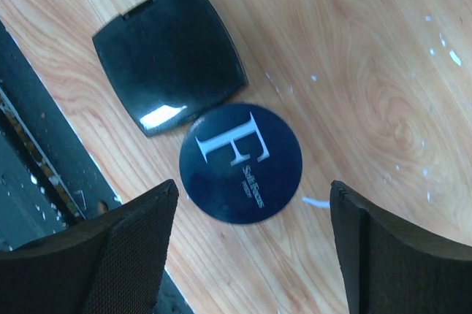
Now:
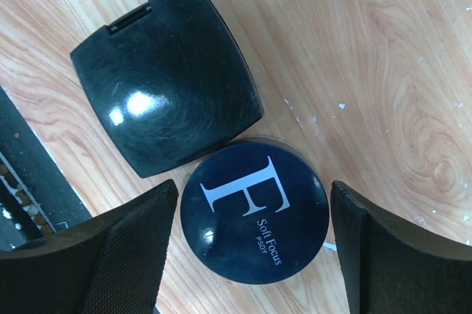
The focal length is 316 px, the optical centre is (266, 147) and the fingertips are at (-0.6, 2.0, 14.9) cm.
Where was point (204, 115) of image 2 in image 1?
[198, 84]
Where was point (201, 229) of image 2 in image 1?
[196, 177]
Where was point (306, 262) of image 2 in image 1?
[284, 204]
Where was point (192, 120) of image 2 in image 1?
[189, 88]
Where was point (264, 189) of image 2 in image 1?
[247, 141]
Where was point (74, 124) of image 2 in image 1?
[92, 100]
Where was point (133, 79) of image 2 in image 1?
[142, 57]
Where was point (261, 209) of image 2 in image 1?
[246, 158]
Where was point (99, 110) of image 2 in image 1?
[114, 84]
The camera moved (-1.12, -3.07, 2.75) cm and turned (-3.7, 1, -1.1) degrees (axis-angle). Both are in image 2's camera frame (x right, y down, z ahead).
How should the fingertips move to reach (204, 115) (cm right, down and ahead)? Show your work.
Match in image 1: (198, 84)
Lens distortion: small
Without the rotation = (198, 84) rotated by (3.7, -1, 1.1) degrees = (193, 61)
Disparity in y = 61 − 115 = -54 px
Pixels from centre = 61 − 147 = -86 px
Depth = (focal length × move down − pixels from centre × move ahead) ÷ disparity = (316 × (-3.07) − (-86) × 2.75) ÷ (-54) = (-970.12 − (-236.5)) ÷ (-54) = -733.62 ÷ (-54) = 13.6 cm
Right of the camera = (x − centre x) × depth ÷ focal length = (204 − 266) × 13.6 ÷ 316 = -2.7 cm
Down from the camera = (y − centre y) × depth ÷ focal length = (115 − 147) × 13.6 ÷ 316 = -1.4 cm
Offset = (right, down, depth) − fingertips = (-2.7, -1.4, 13.6) − (-0.6, 2.0, 14.9) = (-2.1, -3.4, -1.3) cm
Is that point where the fingertips would close? no
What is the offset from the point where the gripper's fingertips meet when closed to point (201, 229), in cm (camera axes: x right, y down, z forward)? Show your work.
Match in image 1: (196, 177)
Lens distortion: small
Without the rotation = (196, 177) rotated by (3.7, -1, 1.1) degrees = (190, 155)
Disparity in y = 155 − 229 = -74 px
Pixels from centre = 155 − 147 = 8 px
Depth = (focal length × move down − pixels from centre × move ahead) ÷ disparity = (316 × (-3.07) − 8 × 2.75) ÷ (-74) = (-970.12 − 22) ÷ (-74) = -992.12 ÷ (-74) = 13.4 cm
Right of the camera = (x − centre x) × depth ÷ focal length = (201 − 266) × 13.4 ÷ 316 = -2.8 cm
Down from the camera = (y − centre y) × depth ÷ focal length = (229 − 147) × 13.4 ÷ 316 = 3.5 cm
Offset = (right, down, depth) − fingertips = (-2.8, 3.5, 13.4) − (-0.6, 2.0, 14.9) = (-2.2, 1.5, -1.5) cm
Is that point where the fingertips would close? maybe
